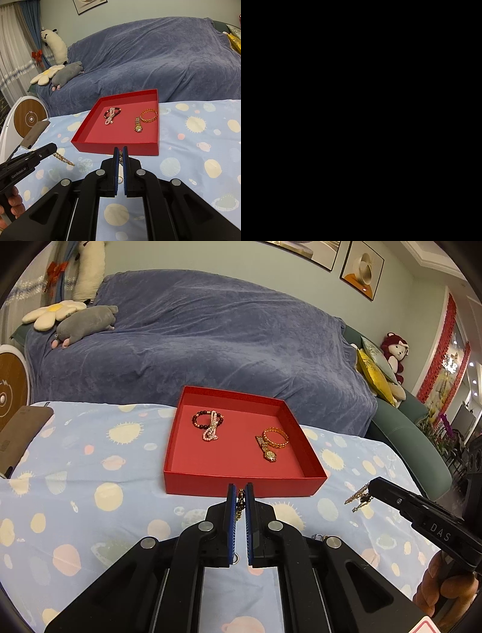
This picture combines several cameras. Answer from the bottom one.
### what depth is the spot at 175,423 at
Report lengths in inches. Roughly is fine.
approx. 12 in

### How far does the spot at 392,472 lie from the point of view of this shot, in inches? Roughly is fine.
approx. 18 in

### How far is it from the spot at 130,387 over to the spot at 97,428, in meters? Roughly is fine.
approx. 0.52 m

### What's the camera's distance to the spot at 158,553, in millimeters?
approx. 62 mm

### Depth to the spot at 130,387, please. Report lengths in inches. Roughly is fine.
approx. 27 in

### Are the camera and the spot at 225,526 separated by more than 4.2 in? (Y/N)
N

